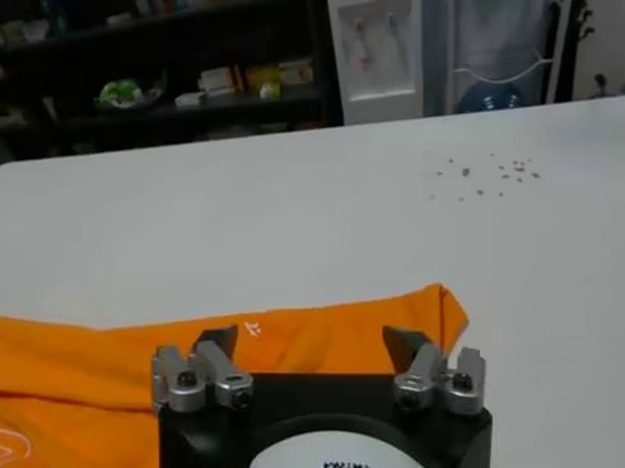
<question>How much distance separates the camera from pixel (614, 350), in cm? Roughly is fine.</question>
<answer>29 cm from the camera.</answer>
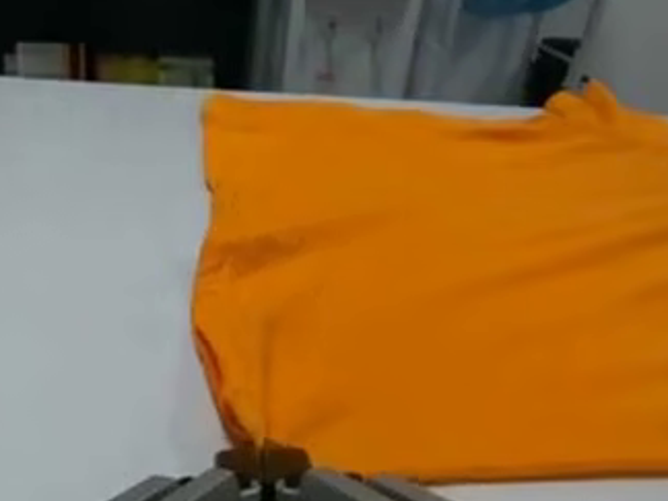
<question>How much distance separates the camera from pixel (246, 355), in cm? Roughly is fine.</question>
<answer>27 cm from the camera.</answer>
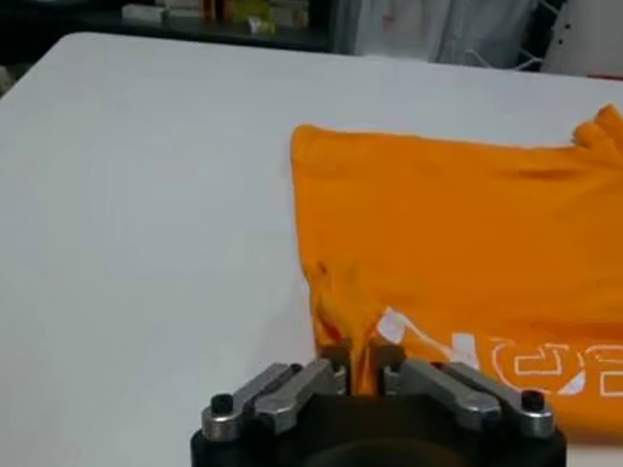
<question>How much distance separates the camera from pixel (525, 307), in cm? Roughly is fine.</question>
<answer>31 cm from the camera.</answer>
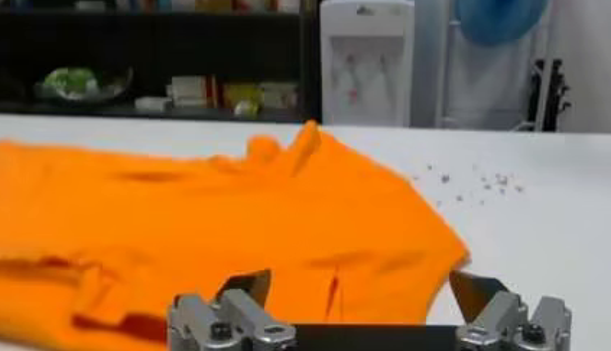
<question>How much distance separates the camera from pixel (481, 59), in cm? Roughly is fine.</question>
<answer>176 cm from the camera.</answer>
